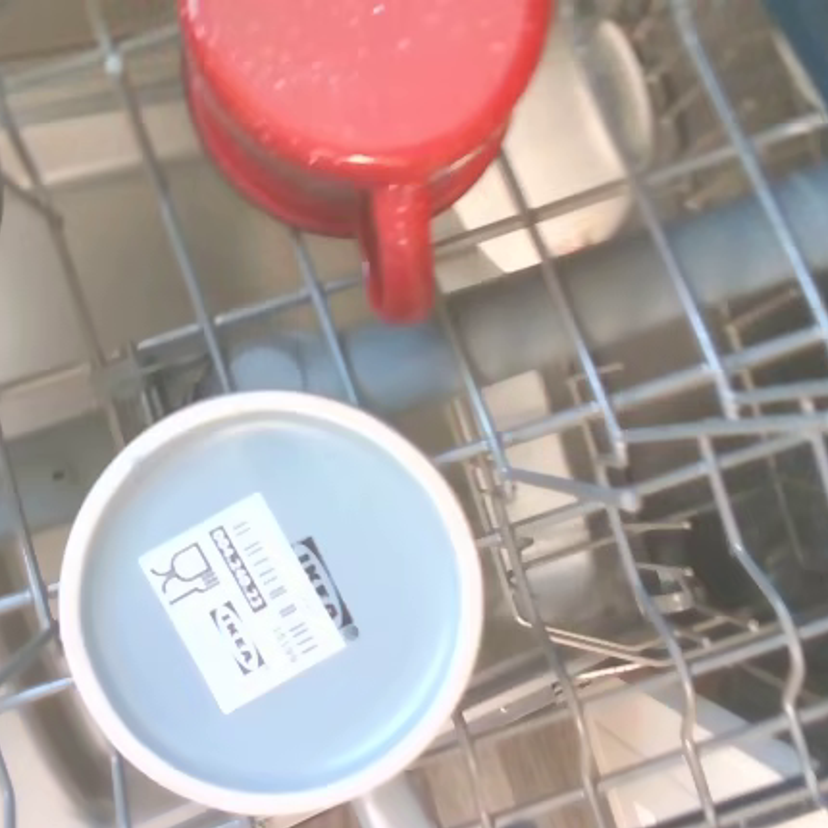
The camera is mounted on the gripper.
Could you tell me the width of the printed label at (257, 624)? 2.8 cm.
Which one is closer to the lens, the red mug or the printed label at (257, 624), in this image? The printed label.
